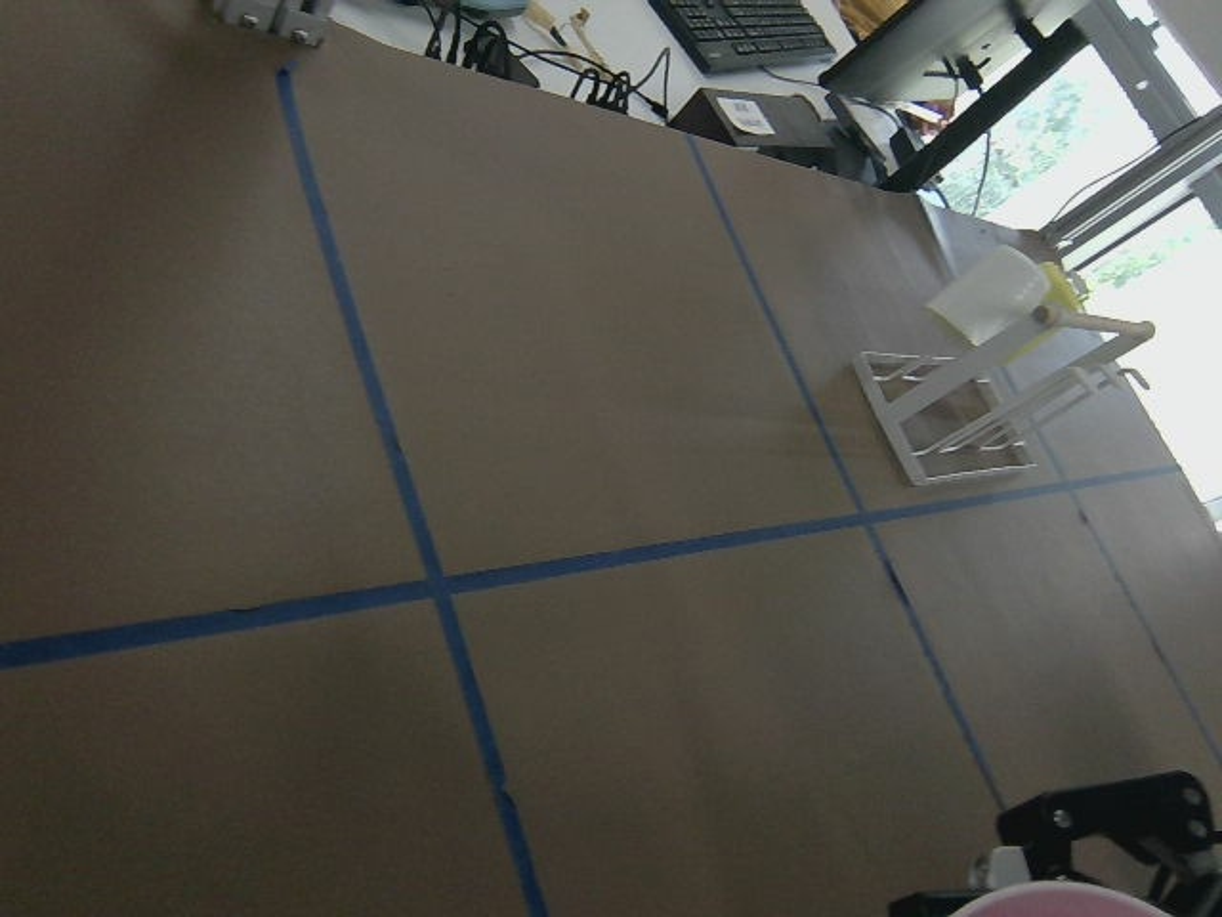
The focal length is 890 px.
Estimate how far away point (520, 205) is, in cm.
63.8
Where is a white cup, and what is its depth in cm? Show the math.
Location: (1003, 285)
Edge pixels: (955, 326), (1034, 263)
Size in the image = √((1034 - 955)² + (326 - 263)²) = 101 px
Real size ≈ 8.3 cm
Depth = focal length · real size / size in the image = 890 · 8.3 / 101 = 73.1 cm
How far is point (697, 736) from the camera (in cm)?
51.0
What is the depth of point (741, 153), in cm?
88.7
